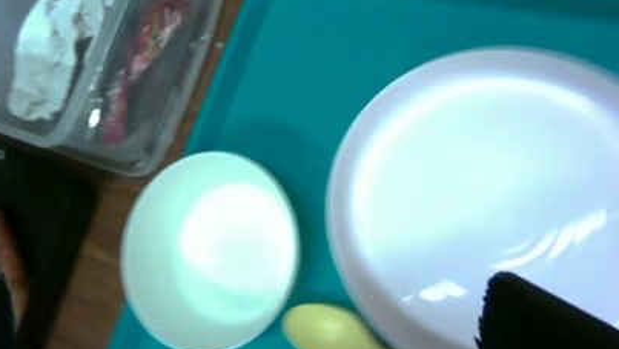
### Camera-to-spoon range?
289 mm

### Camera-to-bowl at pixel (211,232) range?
342 mm

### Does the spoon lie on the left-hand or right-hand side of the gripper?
right

